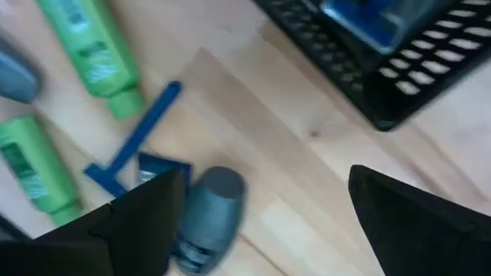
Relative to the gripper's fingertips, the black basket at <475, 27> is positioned 8.9 centimeters right, 5.6 centimeters up and 3.5 centimeters forward.
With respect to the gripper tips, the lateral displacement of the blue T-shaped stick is 12.4 centimeters left.
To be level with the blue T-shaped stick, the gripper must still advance 10.1 centimeters.
